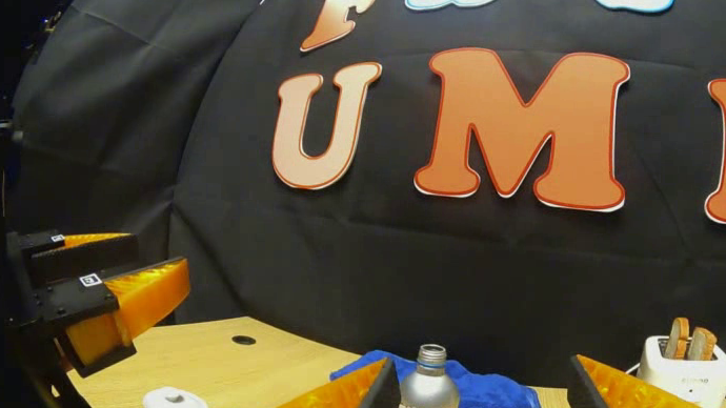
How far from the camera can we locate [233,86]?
87.3cm

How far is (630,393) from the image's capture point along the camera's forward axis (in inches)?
2.90

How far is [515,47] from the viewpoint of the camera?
498 mm

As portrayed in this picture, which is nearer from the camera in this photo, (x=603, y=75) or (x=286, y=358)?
(x=603, y=75)

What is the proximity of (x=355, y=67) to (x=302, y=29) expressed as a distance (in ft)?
0.99

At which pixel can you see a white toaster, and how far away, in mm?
(684, 371), 198 mm

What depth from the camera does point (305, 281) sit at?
660 mm

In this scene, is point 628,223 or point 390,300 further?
point 390,300

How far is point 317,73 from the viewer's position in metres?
0.72

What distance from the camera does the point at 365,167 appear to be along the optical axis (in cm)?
60.9

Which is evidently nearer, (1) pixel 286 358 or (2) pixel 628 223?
(2) pixel 628 223

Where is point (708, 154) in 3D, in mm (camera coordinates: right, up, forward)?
(497, 98, 298)

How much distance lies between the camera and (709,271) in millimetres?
285

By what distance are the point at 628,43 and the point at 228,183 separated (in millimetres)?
901

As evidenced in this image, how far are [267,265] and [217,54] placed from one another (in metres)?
0.78

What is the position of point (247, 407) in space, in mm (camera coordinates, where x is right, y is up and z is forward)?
(-191, -303, 372)

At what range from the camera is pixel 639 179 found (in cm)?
36.4

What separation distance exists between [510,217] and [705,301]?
35.9 cm
